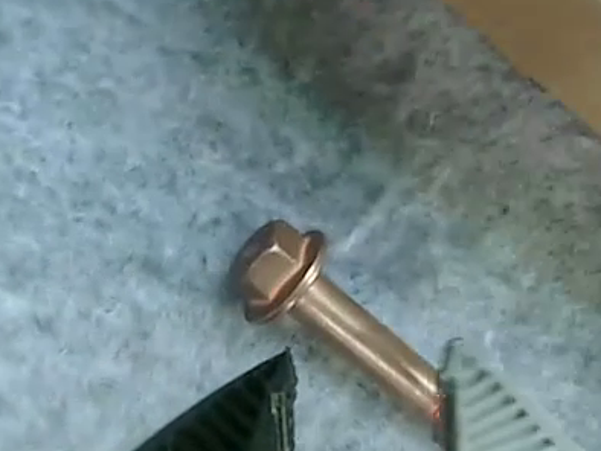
the depth at the spot at pixel [28, 378], in meters?
Answer: Approximately 0.129 meters
Depth estimate for the spot at pixel [388, 401], please. In meters, please.
Answer: Approximately 0.139 meters
Estimate depth: the spot at pixel [572, 11]. In meters, please.
Answer: Approximately 0.093 meters
